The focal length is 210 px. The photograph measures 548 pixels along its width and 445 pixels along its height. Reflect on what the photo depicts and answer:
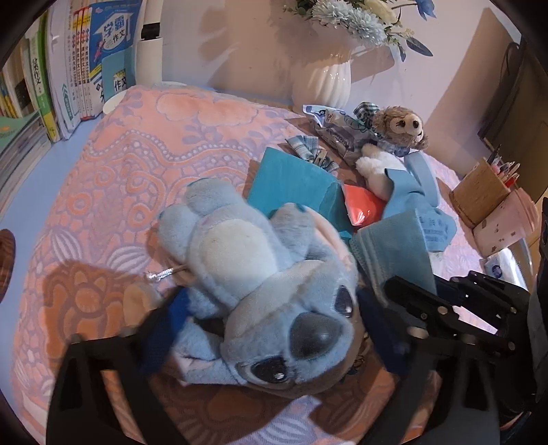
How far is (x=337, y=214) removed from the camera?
173 millimetres

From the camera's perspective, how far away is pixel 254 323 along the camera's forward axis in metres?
0.075

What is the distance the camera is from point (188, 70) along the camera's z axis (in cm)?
29.7

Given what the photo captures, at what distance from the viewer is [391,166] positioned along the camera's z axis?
0.581 ft

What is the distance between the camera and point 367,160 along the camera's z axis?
18.2 centimetres

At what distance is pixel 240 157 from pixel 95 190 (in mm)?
143

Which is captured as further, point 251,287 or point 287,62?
point 287,62

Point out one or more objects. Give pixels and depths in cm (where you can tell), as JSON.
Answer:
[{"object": "teal cloth", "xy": [291, 181], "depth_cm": 17.6}, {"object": "blue plush toy", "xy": [260, 291], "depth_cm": 8.3}, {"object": "pink cup", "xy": [507, 223]}, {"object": "white vase", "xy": [325, 82], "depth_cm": 24.5}, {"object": "pink patterned cover", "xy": [137, 154], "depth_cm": 16.3}, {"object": "brown pen holder", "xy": [480, 195]}]

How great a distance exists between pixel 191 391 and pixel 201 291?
0.061m

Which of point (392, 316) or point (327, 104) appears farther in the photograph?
point (327, 104)

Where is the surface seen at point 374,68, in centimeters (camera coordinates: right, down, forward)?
(20.4, -31.9, 29.3)

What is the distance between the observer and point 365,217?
16.1 cm

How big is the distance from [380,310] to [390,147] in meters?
0.177

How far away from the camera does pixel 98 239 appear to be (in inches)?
4.43

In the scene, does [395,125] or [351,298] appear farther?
[395,125]

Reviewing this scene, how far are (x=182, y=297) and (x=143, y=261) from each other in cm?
5.3

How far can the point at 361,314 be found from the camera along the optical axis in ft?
0.289

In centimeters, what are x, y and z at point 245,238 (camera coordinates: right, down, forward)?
(-1.2, 0.5, 9.3)
